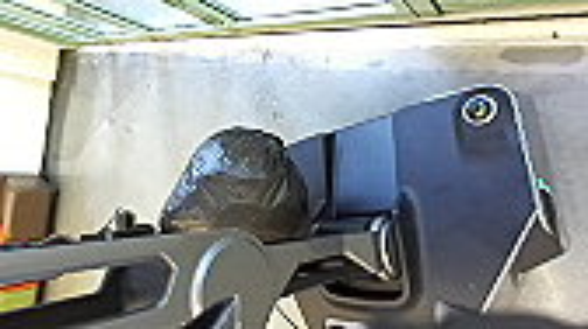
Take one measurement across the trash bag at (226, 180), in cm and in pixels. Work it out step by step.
Real size ≈ 23.3 cm
Endpoints: (180, 175), (305, 189)
Size in the image = sqrt((305 - 180)^2 + (189 - 175)^2) = 126 px
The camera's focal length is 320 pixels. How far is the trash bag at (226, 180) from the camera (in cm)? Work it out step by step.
Distance from the camera = focal length * real size / size in the image = 320 * 23.3 / 126 = 59.2 cm
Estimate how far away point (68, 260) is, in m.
0.239
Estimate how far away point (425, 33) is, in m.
0.895
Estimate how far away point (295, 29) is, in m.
1.224
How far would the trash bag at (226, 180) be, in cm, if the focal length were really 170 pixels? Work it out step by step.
Distance from the camera = focal length * real size / size in the image = 170 * 23.3 / 126 = 31.4 cm
